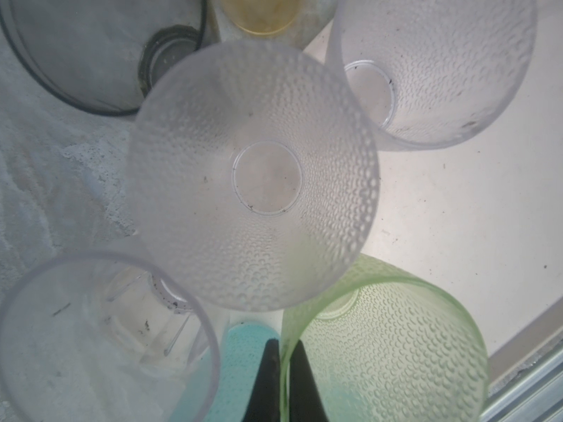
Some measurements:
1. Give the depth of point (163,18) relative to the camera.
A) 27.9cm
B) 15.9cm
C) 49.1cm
B) 15.9cm
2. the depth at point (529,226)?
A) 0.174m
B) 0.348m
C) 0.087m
A) 0.174m
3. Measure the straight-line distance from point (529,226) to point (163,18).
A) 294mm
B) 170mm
A) 294mm
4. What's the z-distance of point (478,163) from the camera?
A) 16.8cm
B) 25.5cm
A) 16.8cm
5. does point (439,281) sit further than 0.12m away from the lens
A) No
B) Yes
B) Yes
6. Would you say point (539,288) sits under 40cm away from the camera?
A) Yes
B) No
A) Yes
